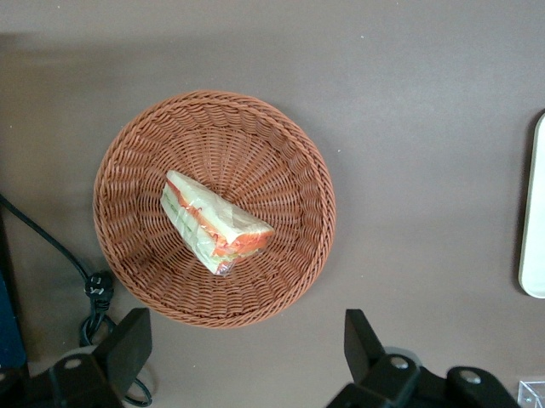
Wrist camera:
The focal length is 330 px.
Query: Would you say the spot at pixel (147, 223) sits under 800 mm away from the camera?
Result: Yep
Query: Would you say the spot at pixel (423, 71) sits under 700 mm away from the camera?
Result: Yep
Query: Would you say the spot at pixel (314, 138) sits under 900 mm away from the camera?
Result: Yep
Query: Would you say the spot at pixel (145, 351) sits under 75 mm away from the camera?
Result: Nope
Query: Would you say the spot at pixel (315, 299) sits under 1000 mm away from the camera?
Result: Yep
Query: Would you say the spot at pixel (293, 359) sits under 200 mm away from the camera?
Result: Nope
